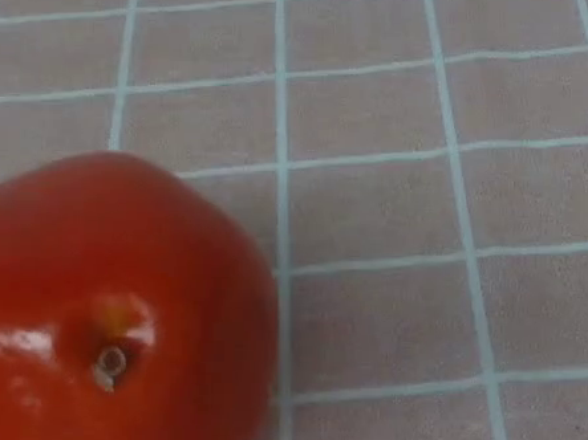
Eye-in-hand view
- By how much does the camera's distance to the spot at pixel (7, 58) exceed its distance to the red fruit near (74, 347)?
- 17.5 centimetres.
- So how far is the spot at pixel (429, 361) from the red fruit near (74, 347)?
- 10.0 centimetres.
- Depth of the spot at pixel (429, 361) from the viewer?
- 27.9 centimetres.
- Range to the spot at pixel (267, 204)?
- 32.2 centimetres.
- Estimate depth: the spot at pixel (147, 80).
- 36.6 centimetres.
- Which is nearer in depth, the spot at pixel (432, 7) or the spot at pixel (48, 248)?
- The spot at pixel (48, 248).
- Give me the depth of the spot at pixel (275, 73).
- 36.1 centimetres.
